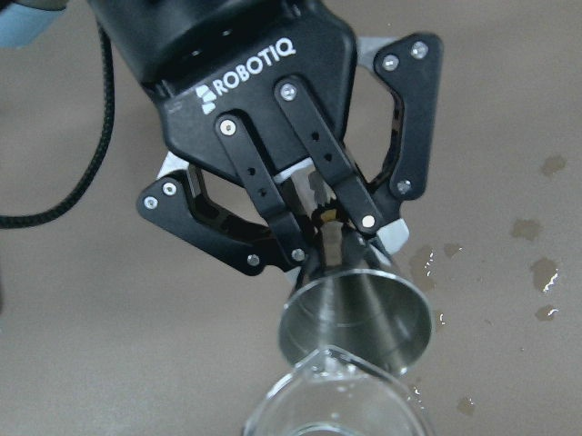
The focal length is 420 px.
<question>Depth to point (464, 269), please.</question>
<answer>32.0 cm</answer>
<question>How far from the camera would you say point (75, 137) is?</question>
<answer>38.1 cm</answer>
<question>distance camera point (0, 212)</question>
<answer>38.8 cm</answer>
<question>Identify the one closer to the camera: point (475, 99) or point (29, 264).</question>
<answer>point (475, 99)</answer>
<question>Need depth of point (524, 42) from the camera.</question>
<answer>32.4 cm</answer>
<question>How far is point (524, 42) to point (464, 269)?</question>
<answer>18.2 cm</answer>
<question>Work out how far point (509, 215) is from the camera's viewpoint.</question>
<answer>31.7 cm</answer>
